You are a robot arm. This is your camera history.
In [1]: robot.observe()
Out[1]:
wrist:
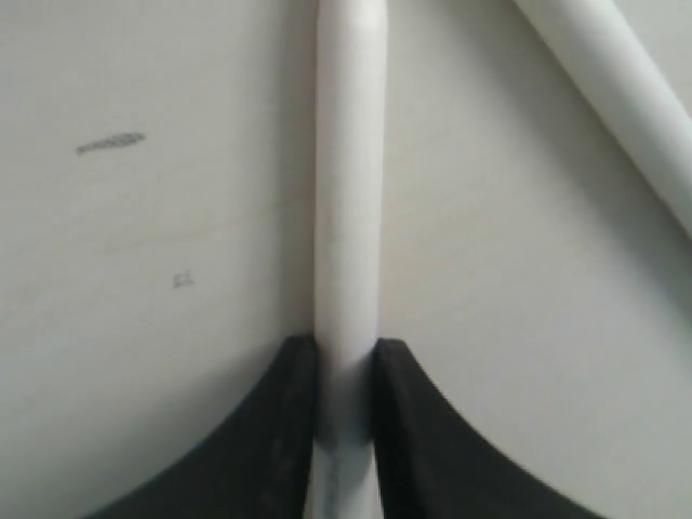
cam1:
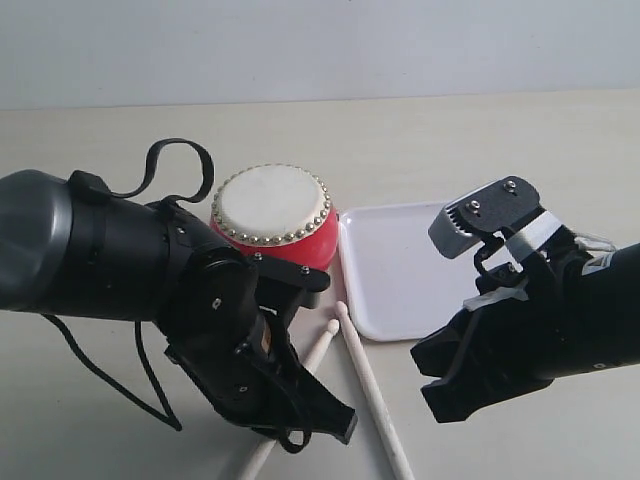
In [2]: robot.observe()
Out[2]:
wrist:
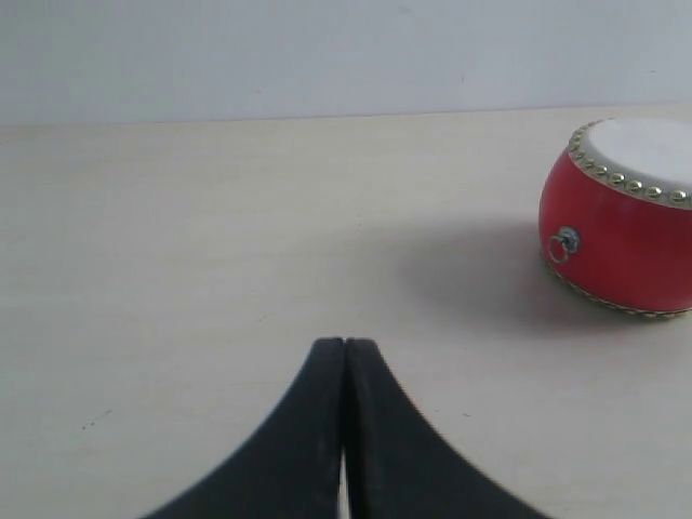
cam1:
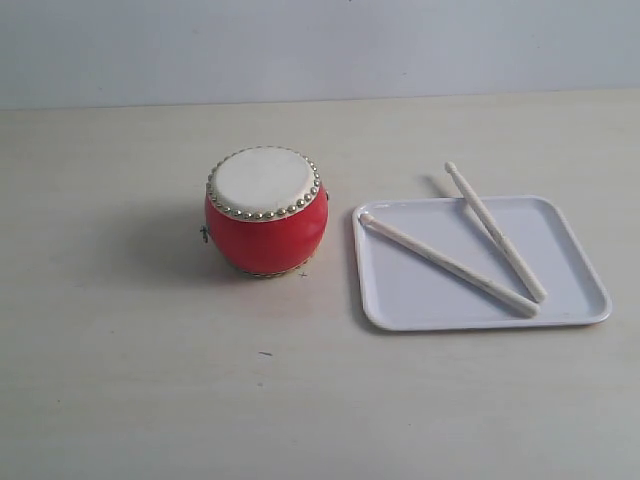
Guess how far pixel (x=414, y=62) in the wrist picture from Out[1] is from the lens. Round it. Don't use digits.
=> Eleven centimetres.
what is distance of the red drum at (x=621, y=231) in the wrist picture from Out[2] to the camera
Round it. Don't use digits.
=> Thirty-two centimetres.
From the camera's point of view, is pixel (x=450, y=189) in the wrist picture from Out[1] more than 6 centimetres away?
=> Yes.
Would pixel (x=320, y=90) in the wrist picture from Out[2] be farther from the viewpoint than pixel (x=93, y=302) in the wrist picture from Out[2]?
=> Yes.
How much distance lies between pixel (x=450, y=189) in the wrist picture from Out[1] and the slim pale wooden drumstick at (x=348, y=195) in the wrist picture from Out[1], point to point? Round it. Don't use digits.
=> Three centimetres.
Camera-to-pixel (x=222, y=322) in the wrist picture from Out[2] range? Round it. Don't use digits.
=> Thirty-six centimetres.
